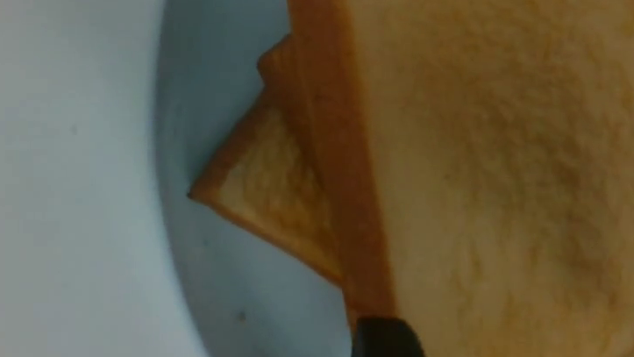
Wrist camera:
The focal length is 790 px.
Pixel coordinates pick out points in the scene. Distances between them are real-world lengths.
**Question:** Give an estimate of the distance between the spot at <240, 62> and the spot at <70, 153>.
**Answer:** roughly 3.9 cm

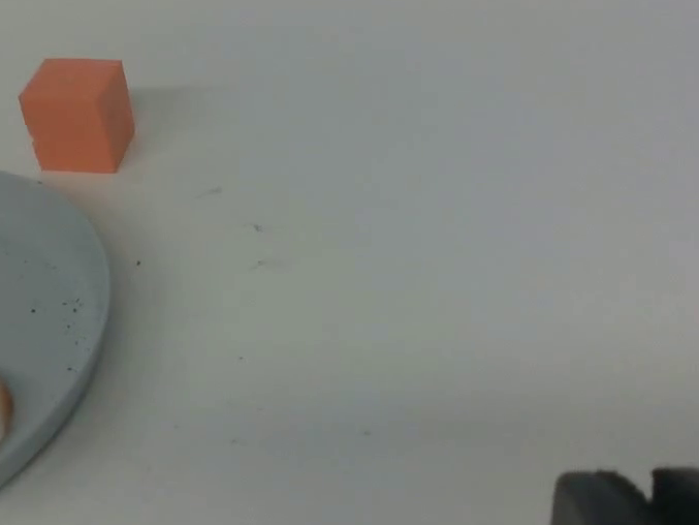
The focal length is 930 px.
**Question:** Give an estimate of the distance between the spot at <462, 198> and the spot at <356, 352>.
**Answer:** roughly 9.4 cm

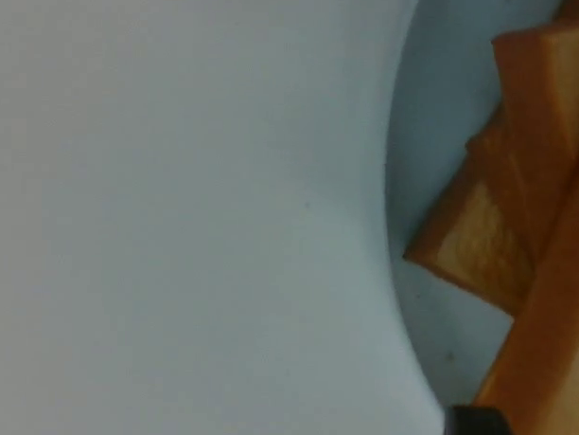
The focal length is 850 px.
**Question:** Give an estimate of the distance between the spot at <325, 319> and the spot at <194, 7>.
**Answer:** roughly 7.4 cm

